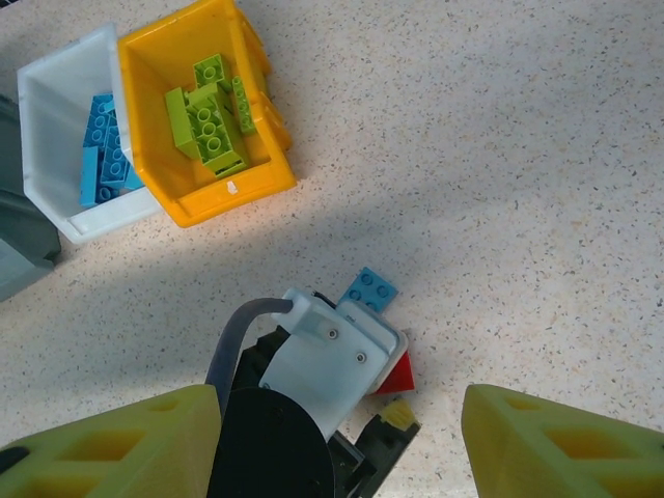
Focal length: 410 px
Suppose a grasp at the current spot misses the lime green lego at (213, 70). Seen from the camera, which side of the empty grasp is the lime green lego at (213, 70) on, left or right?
left
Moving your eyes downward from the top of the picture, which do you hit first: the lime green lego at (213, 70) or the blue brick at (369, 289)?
the lime green lego
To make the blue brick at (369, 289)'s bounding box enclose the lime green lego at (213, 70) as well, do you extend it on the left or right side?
left
